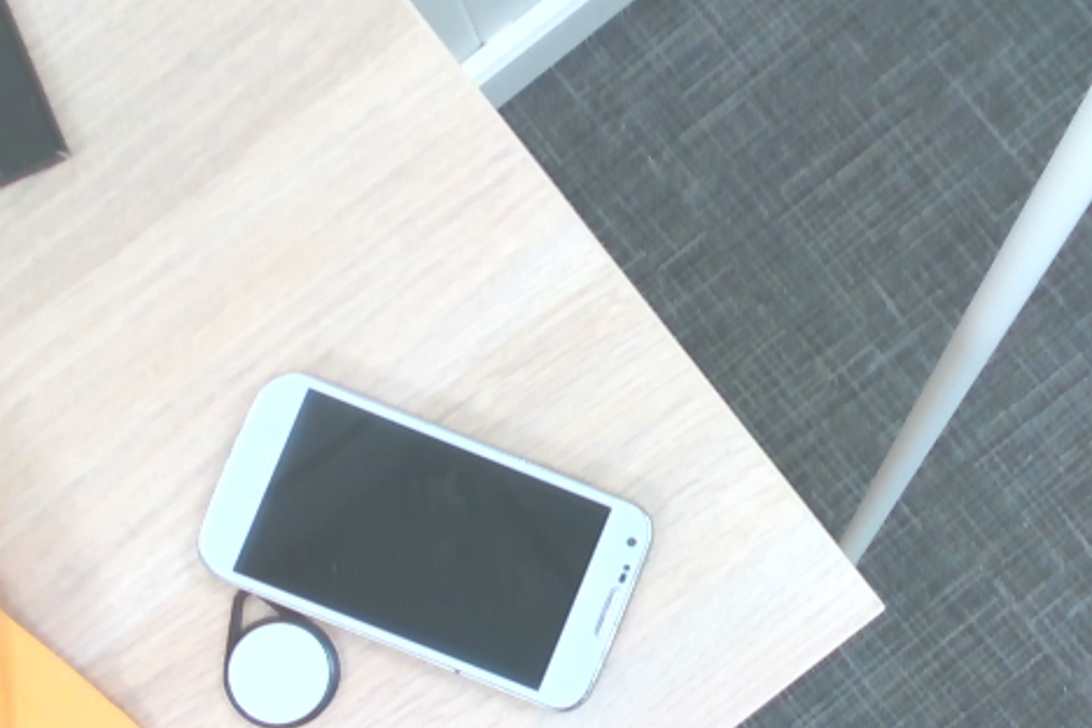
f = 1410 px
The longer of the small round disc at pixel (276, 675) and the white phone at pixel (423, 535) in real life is the white phone.
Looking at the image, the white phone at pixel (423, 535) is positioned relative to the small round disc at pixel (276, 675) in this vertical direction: up.
